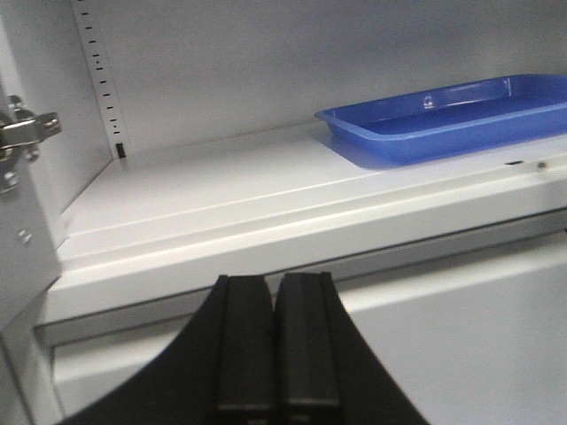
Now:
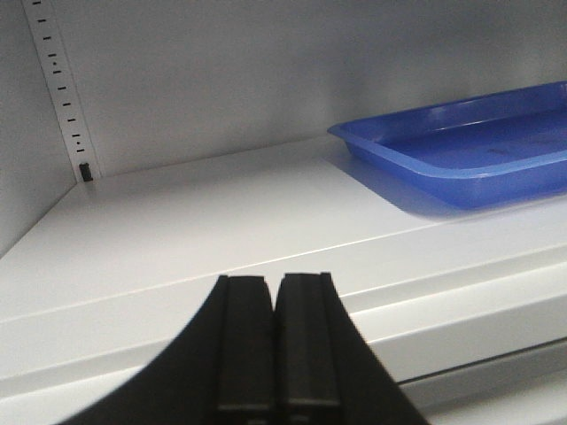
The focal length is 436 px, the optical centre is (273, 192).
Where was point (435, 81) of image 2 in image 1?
[406, 78]
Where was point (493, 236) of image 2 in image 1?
[412, 177]
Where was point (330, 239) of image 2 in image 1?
[308, 183]
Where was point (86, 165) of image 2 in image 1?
[121, 144]
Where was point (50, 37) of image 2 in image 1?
[95, 41]
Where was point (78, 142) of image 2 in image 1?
[115, 126]
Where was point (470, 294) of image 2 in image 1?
[389, 206]
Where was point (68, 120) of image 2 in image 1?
[107, 108]
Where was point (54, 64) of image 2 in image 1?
[97, 62]
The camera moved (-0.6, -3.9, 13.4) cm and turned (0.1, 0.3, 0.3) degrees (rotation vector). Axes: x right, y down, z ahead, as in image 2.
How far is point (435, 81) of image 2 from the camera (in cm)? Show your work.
Match in image 1: (406, 78)
Lens distortion: small
Corrected for the turn = (406, 78) rotated by (-0.1, -0.3, -0.3) degrees = (403, 78)
Shift in x = 403 - 435 = -32 px
Pixels from centre = 403 - 273 = 130 px
Depth = (focal length · move right - pixels from centre · move ahead) / shift = (436 · (-0.6) - 130 · 13.4) / (-32) = (-261.6 - 1742) / (-32) = -2003.6 / (-32) = 62.6 cm
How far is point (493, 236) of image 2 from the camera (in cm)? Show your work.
Match in image 1: (412, 177)
Lens distortion: small
Corrected for the turn = (412, 177) rotated by (-0.1, -0.3, -0.3) degrees = (409, 177)
Shift in x = 409 - 493 = -84 px
Pixels from centre = 409 - 273 = 136 px
Depth = (focal length · move right - pixels from centre · move ahead) / shift = (436 · (-0.6) - 136 · 13.4) / (-84) = (-261.6 - 1822.4) / (-84) = -2084 / (-84) = 24.8 cm
